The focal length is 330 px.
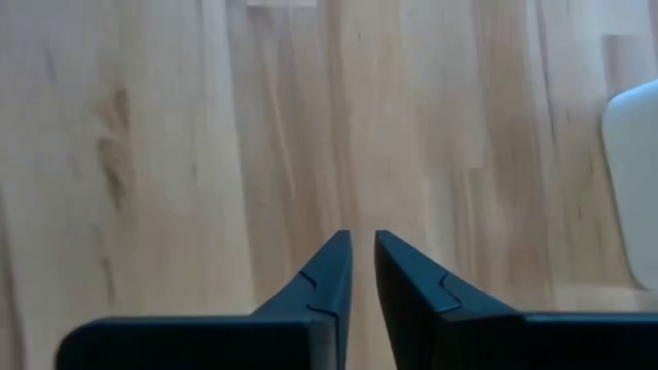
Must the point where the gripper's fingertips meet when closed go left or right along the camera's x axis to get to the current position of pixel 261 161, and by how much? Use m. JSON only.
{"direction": "left", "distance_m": 0.045}

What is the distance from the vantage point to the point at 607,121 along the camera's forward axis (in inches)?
7.82

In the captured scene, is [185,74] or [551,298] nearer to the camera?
[185,74]

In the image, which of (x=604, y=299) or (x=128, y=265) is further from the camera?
(x=604, y=299)

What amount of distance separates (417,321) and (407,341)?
1.1cm

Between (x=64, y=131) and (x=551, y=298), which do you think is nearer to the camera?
(x=64, y=131)

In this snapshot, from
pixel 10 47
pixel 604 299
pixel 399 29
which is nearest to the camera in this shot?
pixel 10 47

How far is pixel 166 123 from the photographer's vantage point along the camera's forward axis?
0.478 feet

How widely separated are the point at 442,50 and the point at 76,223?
19.1 centimetres

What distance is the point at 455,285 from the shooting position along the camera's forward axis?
0.224 ft

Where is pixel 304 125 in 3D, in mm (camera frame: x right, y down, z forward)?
(-15, -29, 160)

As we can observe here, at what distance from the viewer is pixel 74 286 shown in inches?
5.27

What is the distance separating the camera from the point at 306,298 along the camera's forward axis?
63 mm

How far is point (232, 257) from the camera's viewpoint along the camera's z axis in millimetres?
149

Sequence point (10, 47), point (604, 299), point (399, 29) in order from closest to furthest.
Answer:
point (10, 47) < point (399, 29) < point (604, 299)

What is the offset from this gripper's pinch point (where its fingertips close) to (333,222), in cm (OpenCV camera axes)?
(-1.1, -0.1, 5.1)

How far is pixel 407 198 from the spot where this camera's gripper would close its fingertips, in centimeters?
6.8

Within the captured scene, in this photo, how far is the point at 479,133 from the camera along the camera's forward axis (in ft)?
0.60

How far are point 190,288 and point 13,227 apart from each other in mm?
71

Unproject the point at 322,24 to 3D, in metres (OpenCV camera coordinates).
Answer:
(-0.007, -0.080, 0.165)

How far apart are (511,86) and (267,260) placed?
163 mm

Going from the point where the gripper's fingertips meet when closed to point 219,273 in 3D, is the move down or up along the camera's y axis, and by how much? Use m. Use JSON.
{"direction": "down", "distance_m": 0.020}

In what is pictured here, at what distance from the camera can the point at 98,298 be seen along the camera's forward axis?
13.6 centimetres

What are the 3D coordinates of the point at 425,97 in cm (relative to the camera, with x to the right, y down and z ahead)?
(4.7, -4.7, 17.6)

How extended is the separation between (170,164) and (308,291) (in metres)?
0.11

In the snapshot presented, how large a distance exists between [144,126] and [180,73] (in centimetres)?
2.8

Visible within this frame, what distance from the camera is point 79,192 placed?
13.6cm
